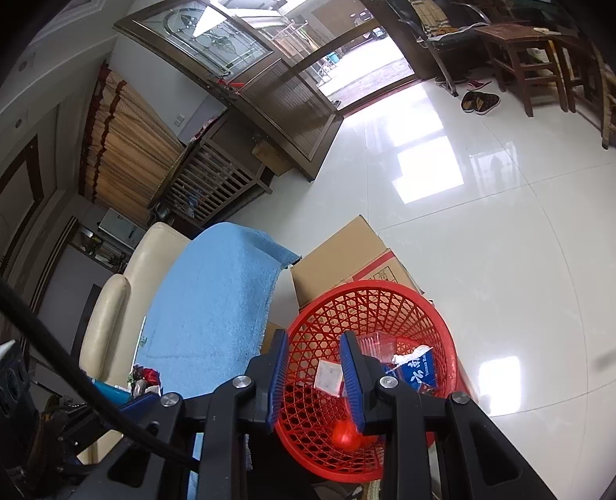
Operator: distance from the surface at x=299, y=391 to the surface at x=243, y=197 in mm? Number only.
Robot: 2377
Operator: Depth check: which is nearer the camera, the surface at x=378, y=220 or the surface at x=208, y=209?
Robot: surface at x=378, y=220
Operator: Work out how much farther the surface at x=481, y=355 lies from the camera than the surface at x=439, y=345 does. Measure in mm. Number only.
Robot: 318
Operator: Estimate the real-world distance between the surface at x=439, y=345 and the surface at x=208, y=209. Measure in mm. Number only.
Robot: 2777
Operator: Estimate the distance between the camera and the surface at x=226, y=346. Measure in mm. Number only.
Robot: 337
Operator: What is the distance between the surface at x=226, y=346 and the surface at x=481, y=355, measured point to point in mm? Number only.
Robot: 683
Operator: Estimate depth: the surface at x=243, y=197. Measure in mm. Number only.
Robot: 2452
